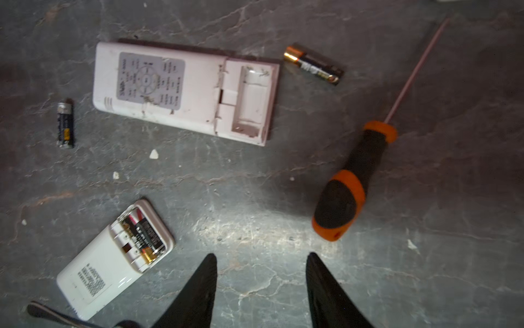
[request] How far to the side of the end effector does the orange-and-black screwdriver at column 354, row 182 lie?
a: left by 6.2 cm
b: right by 6.2 cm
[reply] b
[request] Depth of the orange-and-black screwdriver at column 354, row 182 from the viewer?
a: 23.4 cm
b: 11.6 cm
[reply] b
